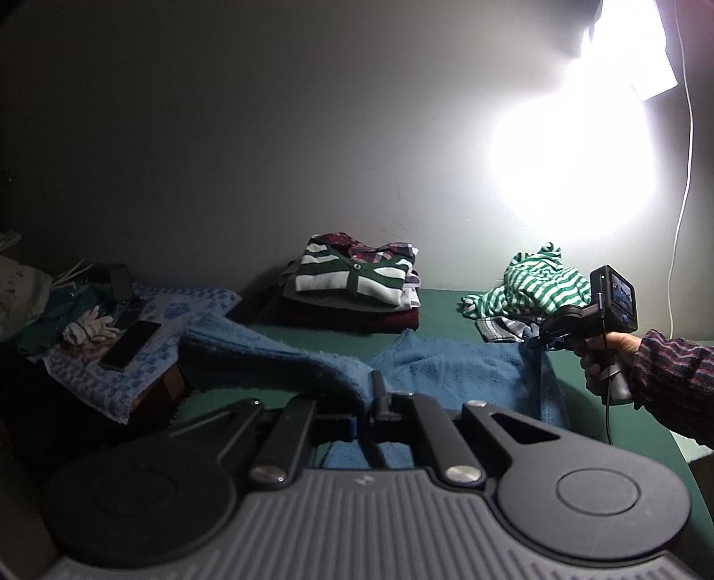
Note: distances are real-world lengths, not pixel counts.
> Work out how far the spot at pixel (573, 168) is from the spot at pixel (285, 309). A rough figure will do. Don't use digits.
seven hundred twenty-nine millimetres
> At what distance from the camera does the spot at pixel (319, 335) appear? A rough figure will do. Don't use digits.
six hundred twenty-four millimetres
> Need depth of the spot at pixel (573, 168) from the camera. A rough figure will do. Don't use digits.
six hundred thirty-eight millimetres
